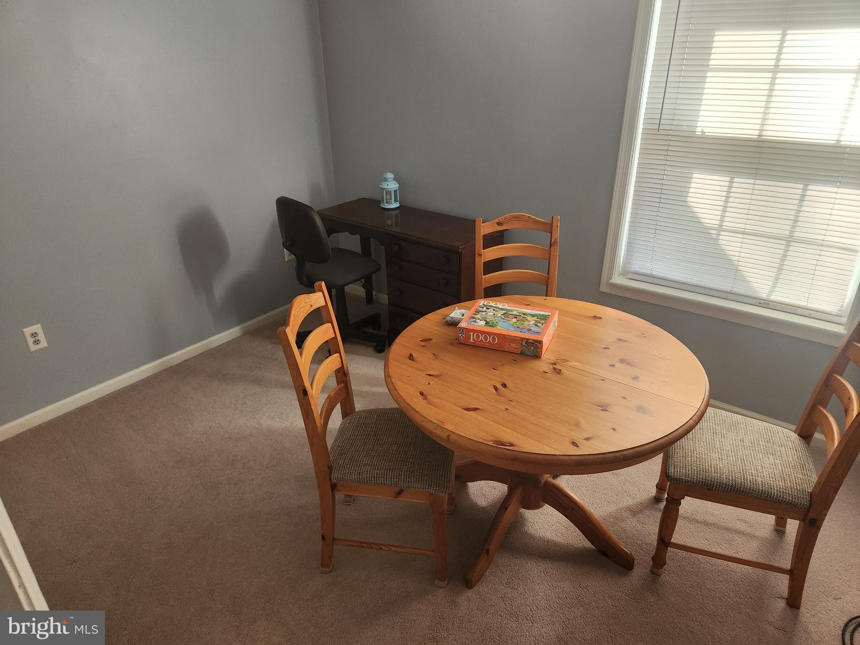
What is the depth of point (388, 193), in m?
3.590
